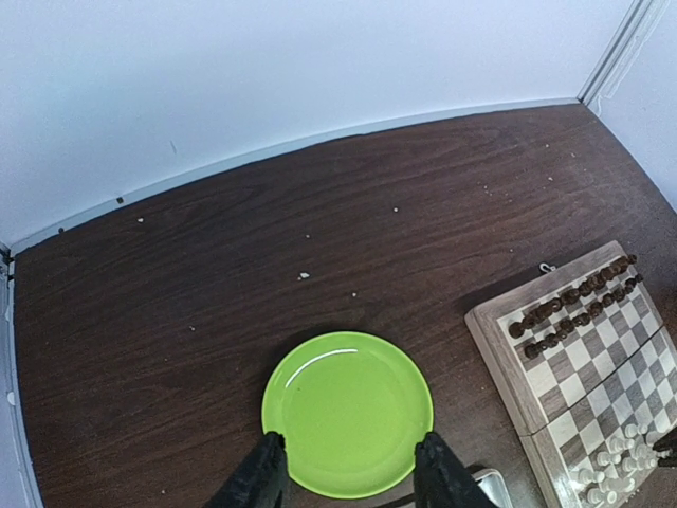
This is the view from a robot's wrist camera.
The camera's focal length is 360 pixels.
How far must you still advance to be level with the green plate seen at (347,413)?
156 mm
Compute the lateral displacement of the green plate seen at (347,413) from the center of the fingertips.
3 mm left
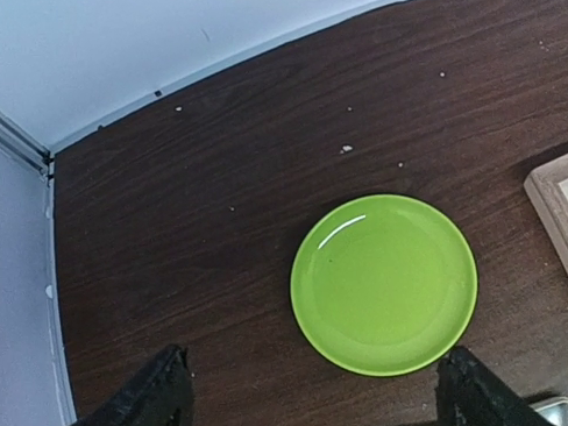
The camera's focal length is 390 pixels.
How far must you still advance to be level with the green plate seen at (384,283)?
179 mm
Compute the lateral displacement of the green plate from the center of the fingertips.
58 mm right
